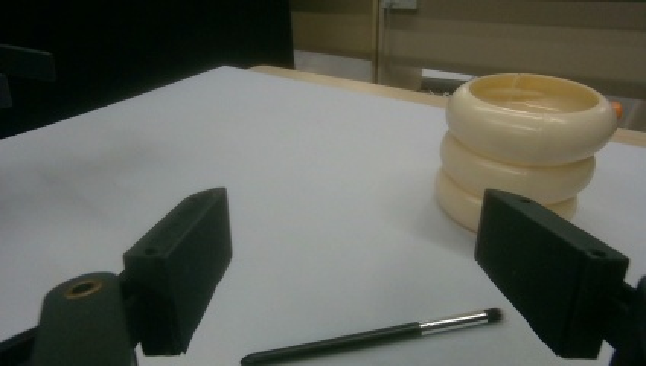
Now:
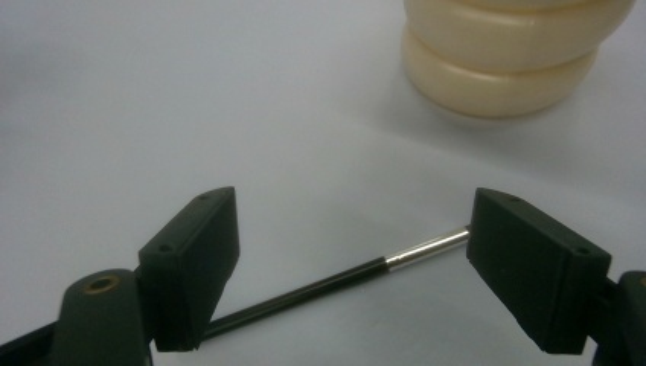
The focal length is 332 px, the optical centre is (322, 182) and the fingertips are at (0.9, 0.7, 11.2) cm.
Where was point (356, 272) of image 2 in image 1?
[391, 331]
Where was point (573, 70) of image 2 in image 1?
[564, 210]
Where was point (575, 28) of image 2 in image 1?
[556, 179]
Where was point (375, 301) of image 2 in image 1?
[410, 358]
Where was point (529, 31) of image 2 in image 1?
[524, 179]
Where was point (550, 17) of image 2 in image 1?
[537, 171]
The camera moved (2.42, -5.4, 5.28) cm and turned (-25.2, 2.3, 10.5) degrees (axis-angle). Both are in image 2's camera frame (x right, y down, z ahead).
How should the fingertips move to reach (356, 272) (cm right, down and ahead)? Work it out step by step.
Match in image 1: (391, 331)
Lens distortion: small
With the camera's turn undone = (391, 331) rotated by (25.2, -2.3, -10.5) degrees = (383, 164)
Parallax in y = 164 - 272 = -108 px
Pixels from centre = 164 - 182 = -18 px
Depth = (focal length × move down - pixels from centre × move ahead) / parallax = (332 × (-5.4) - (-18) × 5.28) / (-108) = (-1792.8 - (-95.04)) / (-108) = -1697.76 / (-108) = 15.7 cm
Right of the camera = (x - centre x) × depth / focal length = (356 - 322) × 15.7 / 332 = 1.6 cm
Down from the camera = (y - centre y) × depth / focal length = (272 - 182) × 15.7 / 332 = 4.3 cm
Offset = (right, down, depth) - fingertips = (1.6, 4.3, 15.7) - (0.9, 0.7, 11.2) = (0.7, 3.6, 4.5) cm
Between the fingers? no
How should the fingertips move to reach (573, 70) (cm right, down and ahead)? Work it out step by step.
Match in image 1: (564, 210)
Lens distortion: small
With the camera's turn undone = (564, 210) rotated by (25.2, -2.3, -10.5) degrees = (552, 13)
Parallax in y = 13 - 70 = -57 px
Pixels from centre = 13 - 182 = -169 px
Depth = (focal length × move down - pixels from centre × move ahead) / parallax = (332 × (-5.4) - (-169) × 5.28) / (-57) = (-1792.8 - (-892.32)) / (-57) = -900.48 / (-57) = 15.8 cm
Right of the camera ≈ 12.1 cm
Down from the camera ≈ -5.4 cm
Offset = (right, down, depth) - fingertips = (12.1, -5.4, 15.8) - (0.9, 0.7, 11.2) = (11.2, -6.1, 4.6) cm
Between the fingers? no
